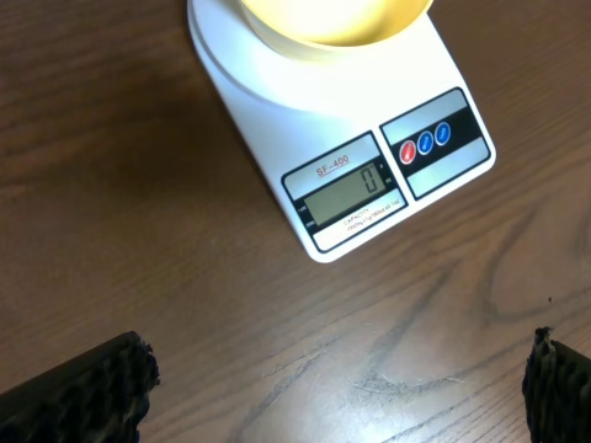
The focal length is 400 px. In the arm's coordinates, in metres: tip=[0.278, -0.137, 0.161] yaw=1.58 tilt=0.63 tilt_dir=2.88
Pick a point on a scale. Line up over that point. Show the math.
Scale: at (362, 128)
Going straight down, the gripper lands at: (290, 309)
Gap right in the picture ≈ 0.040 m
Gap up in the picture ≈ 0.117 m
Picture right, in the arm's axes = (cos(yaw), sin(yaw)) = (cos(1.58), sin(1.58)) = (-0.009, 1.000)
Picture up, in the arm's axes = (-sin(yaw), cos(yaw)) = (-1.000, -0.009)
Move = gap right * picture right + gap up * picture up = 0.040 * (-0.009, 1.000) + 0.117 * (-1.000, -0.009) = (-0.117, 0.039) m
New position = tip + move = (0.278, -0.137) + (-0.117, 0.039) = (0.161, -0.098) m
Length of the move = sqrt((-0.117)^2 + 0.039^2) = 0.123 m
Lined up before moving (within 0.02 m)? 0.123 >= 0.02, so no
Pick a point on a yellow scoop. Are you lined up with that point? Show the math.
Yellow scoop: at (324, 25)
Going straight down, the gripper lands at: (290, 309)
Gap right in the picture ≈ 0.012 m
Gap up in the picture ≈ 0.172 m
Picture right, in the arm's axes = (cos(yaw), sin(yaw)) = (cos(1.58), sin(1.58)) = (-0.009, 1.000)
Picture up, in the arm's axes = (-sin(yaw), cos(yaw)) = (-1.000, -0.009)
Move = gap right * picture right + gap up * picture up = 0.012 * (-0.009, 1.000) + 0.172 * (-1.000, -0.009) = (-0.172, 0.010) m
New position = tip + move = (0.278, -0.137) + (-0.172, 0.010) = (0.106, -0.127) m
Length of the move = sqrt((-0.172)^2 + 0.010^2) = 0.172 m
Lined up (within 0.02 m)? 0.172 >= 0.02, so no
